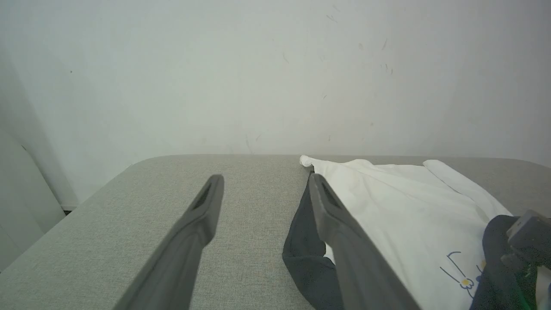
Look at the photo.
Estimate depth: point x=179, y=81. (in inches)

24.3 in or so.

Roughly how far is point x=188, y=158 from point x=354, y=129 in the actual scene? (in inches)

The distance is about 19.4 in.

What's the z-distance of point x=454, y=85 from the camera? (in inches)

23.3 in.

